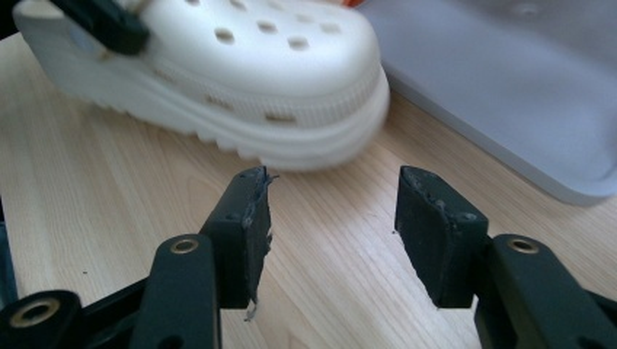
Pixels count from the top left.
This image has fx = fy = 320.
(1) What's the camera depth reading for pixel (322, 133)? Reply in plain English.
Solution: Pixel (322, 133) is at a depth of 0.176 meters.
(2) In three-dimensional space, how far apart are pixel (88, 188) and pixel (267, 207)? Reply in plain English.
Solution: distance from pixel (88, 188) to pixel (267, 207) is roughly 0.210 meters
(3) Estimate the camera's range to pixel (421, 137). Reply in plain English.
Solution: From where the picture was taken, pixel (421, 137) is about 0.220 meters away.
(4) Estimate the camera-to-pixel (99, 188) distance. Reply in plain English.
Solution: From the viewpoint of this photo, pixel (99, 188) is 0.234 meters away.
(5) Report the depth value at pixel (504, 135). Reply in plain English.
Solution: The depth of pixel (504, 135) is 0.200 meters.
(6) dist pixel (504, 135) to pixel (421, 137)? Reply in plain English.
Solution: distance from pixel (504, 135) to pixel (421, 137) is roughly 0.050 meters
